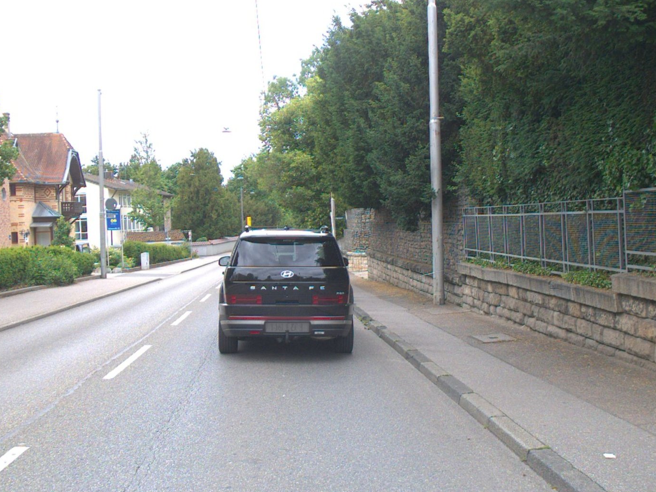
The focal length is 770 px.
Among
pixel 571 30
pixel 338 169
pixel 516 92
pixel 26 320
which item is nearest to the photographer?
pixel 571 30

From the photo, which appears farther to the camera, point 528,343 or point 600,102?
point 528,343

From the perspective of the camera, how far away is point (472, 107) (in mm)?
14797

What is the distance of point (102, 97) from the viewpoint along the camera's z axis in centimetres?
3785

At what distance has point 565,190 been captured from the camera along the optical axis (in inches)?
434

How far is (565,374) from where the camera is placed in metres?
8.23

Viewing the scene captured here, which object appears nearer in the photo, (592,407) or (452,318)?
(592,407)

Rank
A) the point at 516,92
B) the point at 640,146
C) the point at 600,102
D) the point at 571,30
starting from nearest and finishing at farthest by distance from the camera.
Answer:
1. the point at 571,30
2. the point at 640,146
3. the point at 600,102
4. the point at 516,92

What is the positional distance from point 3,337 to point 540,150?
1042 centimetres

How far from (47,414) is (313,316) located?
3793mm

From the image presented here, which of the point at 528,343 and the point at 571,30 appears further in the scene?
the point at 528,343

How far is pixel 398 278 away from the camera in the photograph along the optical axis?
2390 centimetres

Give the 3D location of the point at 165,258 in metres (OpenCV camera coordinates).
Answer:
(-13.26, 1.01, 62.14)

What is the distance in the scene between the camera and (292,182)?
53.6 m

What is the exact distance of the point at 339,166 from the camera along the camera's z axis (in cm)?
2518

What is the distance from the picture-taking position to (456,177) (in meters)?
17.3

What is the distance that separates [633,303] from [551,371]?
112 centimetres

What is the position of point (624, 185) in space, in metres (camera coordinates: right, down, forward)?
(3.29, -0.64, 8.75)

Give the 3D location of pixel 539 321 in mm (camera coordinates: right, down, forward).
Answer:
(3107, 1063, 11531)

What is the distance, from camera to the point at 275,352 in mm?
10104

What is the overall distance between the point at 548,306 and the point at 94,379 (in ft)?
20.7

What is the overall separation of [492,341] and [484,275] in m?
3.30

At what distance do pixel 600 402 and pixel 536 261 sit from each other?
5.39 m
